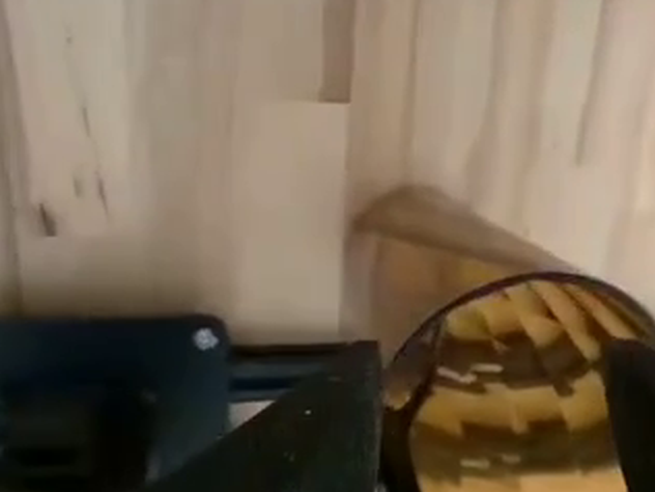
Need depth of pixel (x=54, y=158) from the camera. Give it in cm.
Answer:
~29.9 cm
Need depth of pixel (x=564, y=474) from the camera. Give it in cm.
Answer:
~19.9 cm
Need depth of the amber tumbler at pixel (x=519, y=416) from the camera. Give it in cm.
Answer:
~20.8 cm
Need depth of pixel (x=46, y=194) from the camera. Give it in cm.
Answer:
~30.4 cm
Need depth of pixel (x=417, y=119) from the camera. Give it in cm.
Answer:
~30.9 cm
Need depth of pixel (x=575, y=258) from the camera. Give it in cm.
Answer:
~33.8 cm
